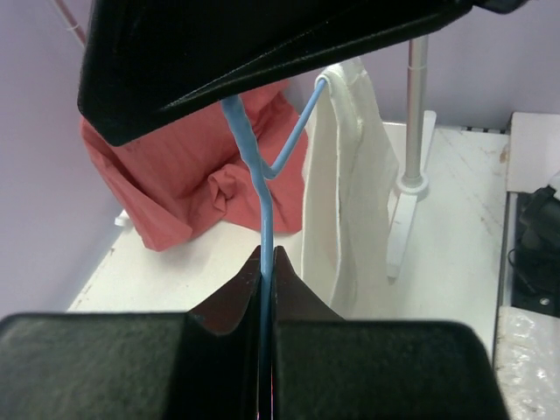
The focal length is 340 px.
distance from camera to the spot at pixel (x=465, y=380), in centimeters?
It's 3.1 cm away.

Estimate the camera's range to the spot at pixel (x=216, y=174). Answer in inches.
It's roughly 25.9 in from the lens.

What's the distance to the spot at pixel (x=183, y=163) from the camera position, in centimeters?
Approximately 61.5 cm.

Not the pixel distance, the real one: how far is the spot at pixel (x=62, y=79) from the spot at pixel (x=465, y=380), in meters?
They're about 0.729 m apart.

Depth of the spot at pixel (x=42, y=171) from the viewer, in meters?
I'd estimate 0.589 m.

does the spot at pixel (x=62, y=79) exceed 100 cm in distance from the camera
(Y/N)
N

